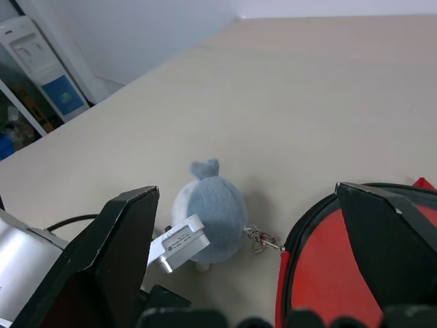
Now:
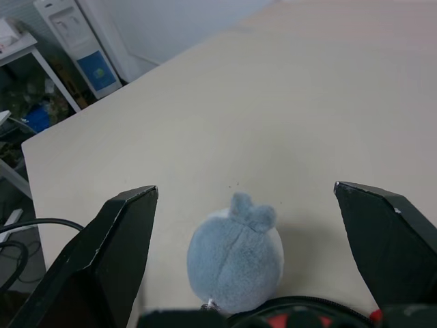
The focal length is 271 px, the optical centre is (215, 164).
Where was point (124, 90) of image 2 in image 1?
[91, 111]
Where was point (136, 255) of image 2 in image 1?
on the gripper
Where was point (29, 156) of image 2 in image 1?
out of view
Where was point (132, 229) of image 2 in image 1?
on the gripper
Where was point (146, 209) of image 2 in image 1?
on the gripper
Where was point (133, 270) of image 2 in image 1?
on the gripper
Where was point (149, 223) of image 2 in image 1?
on the gripper
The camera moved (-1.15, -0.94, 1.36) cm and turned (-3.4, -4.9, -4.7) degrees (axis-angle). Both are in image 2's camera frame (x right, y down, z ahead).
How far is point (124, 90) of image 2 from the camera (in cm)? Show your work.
Same point in image 1: (91, 111)
Lens distortion: small
With the camera's turn undone = (91, 111) rotated by (3.4, 4.9, 4.7) degrees = (122, 87)
Parallax in y = 87 - 90 = -3 px, too small to triangulate
Depth by eye ≈ 60.4 cm
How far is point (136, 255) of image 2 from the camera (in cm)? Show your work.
Same point in image 1: it moves with the camera, so can't triangulate
Depth by eye ≈ 7.8 cm
